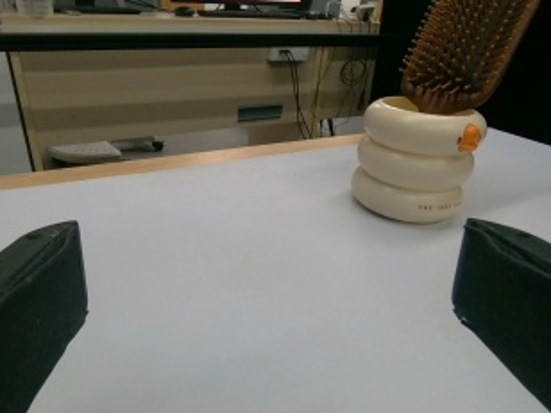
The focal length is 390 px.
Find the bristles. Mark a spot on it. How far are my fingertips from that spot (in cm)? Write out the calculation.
Where the fingertips would meet: at (263, 233), depth ≈ 11.2 cm
Bristles: at (466, 42), depth ≈ 32.8 cm
Forward = object depth - fingertip depth = 32.8 - 11.2 = 21.6 cm
Right of the fingertips ≈ 19.4 cm
Down from the fingertips ≈ -15.0 cm
Distance = sqrt(forward^2 + right^2 + down^2) = sqrt(21.6^2 + 19.4^2 + (-15.0)^2) = 32.7 cm
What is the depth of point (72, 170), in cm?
48.2
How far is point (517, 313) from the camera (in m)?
0.074
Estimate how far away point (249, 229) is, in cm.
33.6
